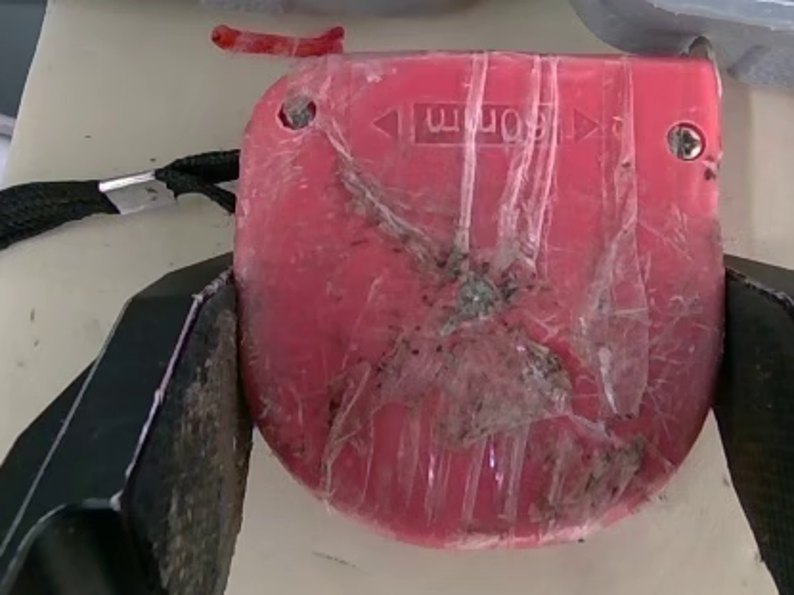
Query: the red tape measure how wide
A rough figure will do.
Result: 0.06 metres
